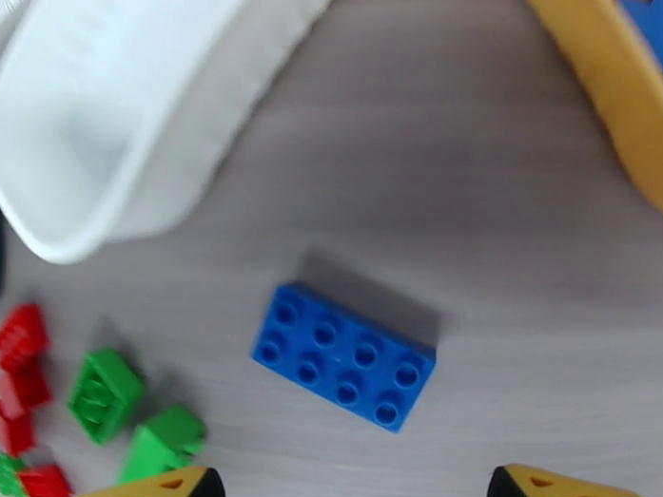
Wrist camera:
| est. length of the small blue studded plastic brick at column 369, row 370 (cm) | 6.1 |
| the small blue studded plastic brick at column 369, row 370 aperture needed (cm) | 3.2 |
| dist the white bin at column 121, row 101 to the small blue studded plastic brick at column 369, row 370 (cm) | 18.9 |
